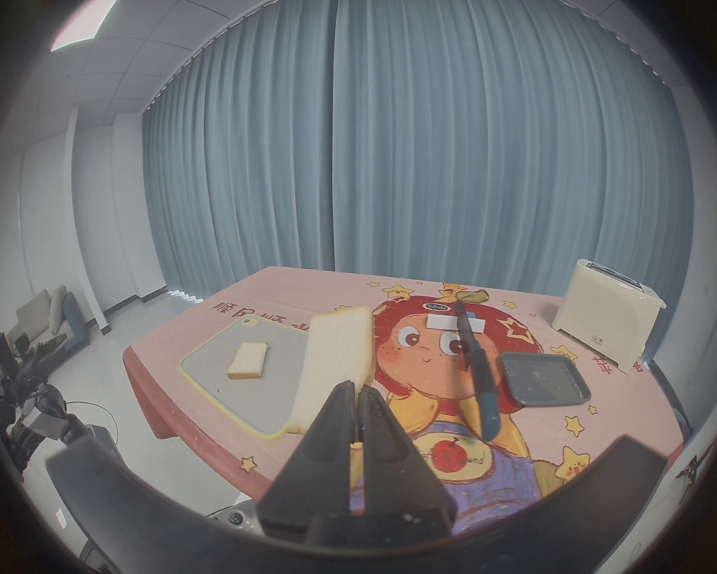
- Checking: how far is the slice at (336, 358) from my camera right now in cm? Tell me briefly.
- I'd say 10.2 cm.
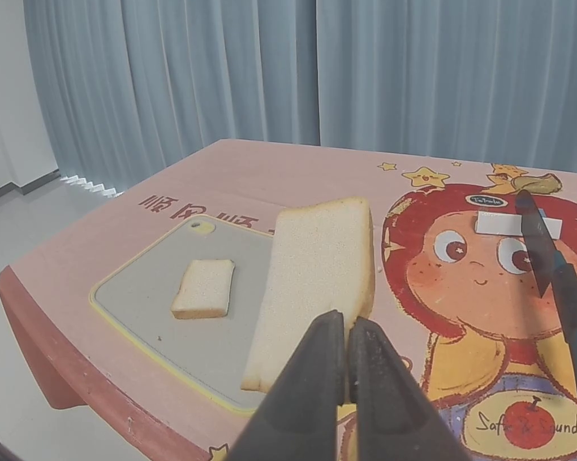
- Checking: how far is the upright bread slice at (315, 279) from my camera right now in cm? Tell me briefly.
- I'd say 10.7 cm.
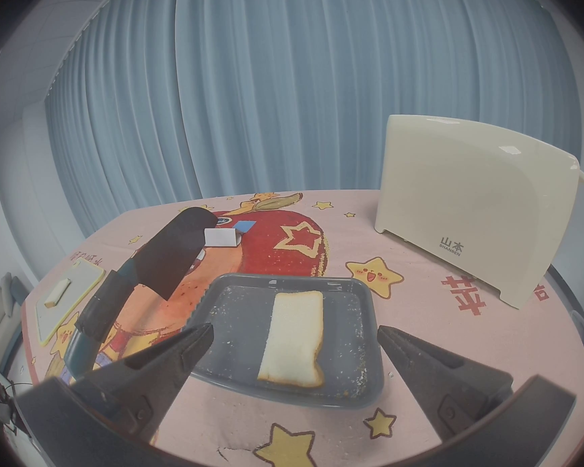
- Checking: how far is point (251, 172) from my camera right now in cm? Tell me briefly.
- I'd say 96.5 cm.
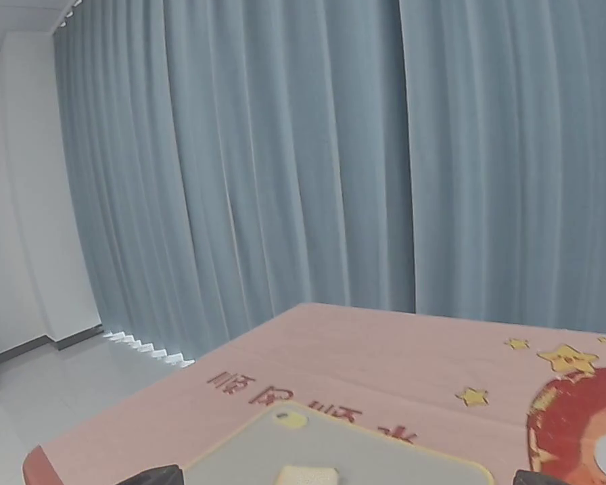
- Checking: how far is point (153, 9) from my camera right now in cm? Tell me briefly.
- I'd say 176.6 cm.
